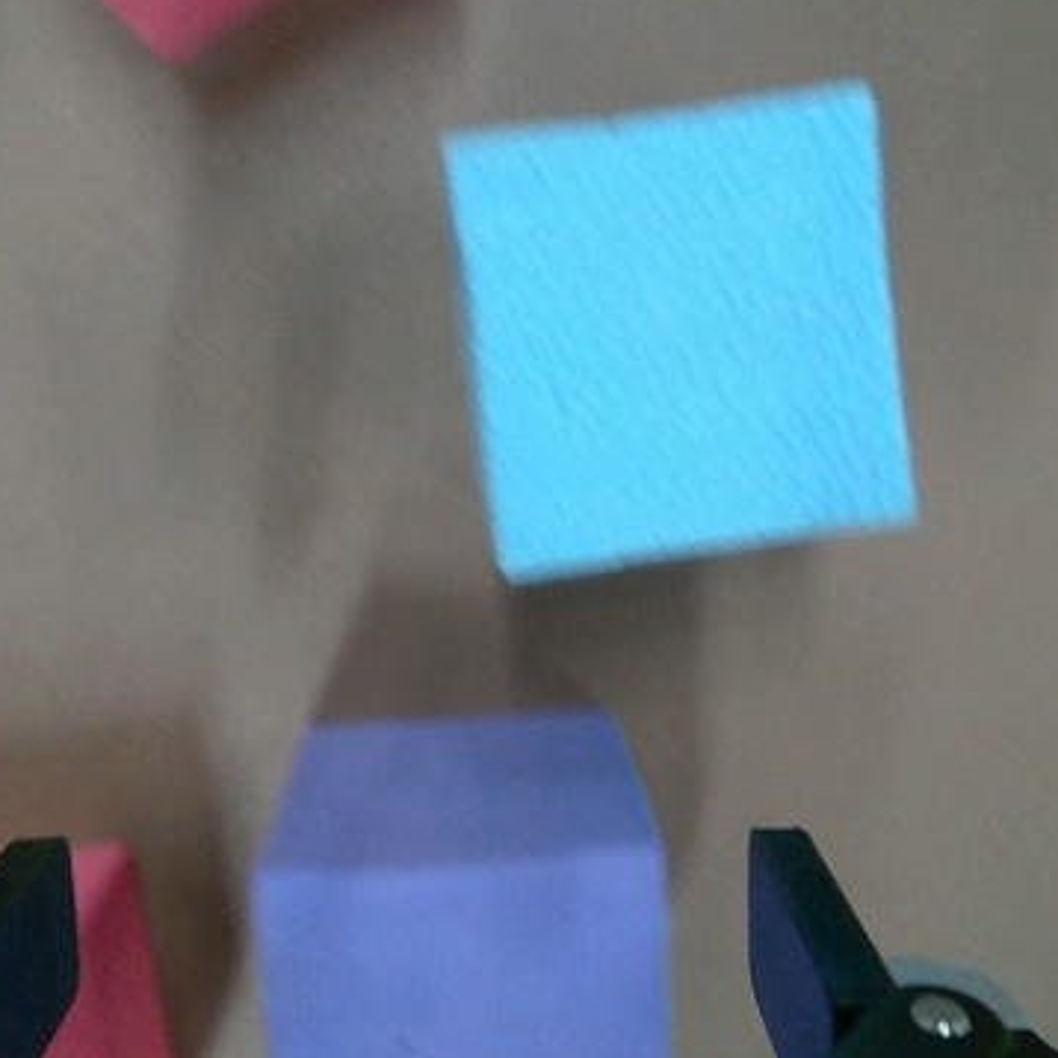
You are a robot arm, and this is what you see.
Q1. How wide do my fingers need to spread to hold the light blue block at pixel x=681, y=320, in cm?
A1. 5.8 cm

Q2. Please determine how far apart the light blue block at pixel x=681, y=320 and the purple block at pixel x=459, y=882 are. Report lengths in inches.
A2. 3.3 in

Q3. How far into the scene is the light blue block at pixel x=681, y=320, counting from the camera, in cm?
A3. 15.5 cm

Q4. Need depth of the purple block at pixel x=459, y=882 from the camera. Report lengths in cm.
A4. 15.8 cm

